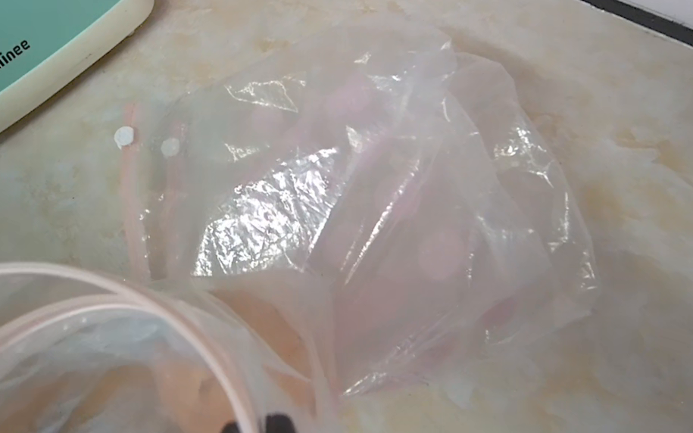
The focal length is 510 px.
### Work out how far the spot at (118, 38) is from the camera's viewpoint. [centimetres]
roughly 41.6 centimetres

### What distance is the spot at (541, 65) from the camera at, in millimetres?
roughly 387 millimetres

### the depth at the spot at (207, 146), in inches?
roughly 14.7 inches

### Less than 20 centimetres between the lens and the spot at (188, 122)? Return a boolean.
false

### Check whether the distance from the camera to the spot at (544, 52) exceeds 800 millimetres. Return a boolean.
false

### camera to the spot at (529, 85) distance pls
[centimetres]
roughly 37.9 centimetres

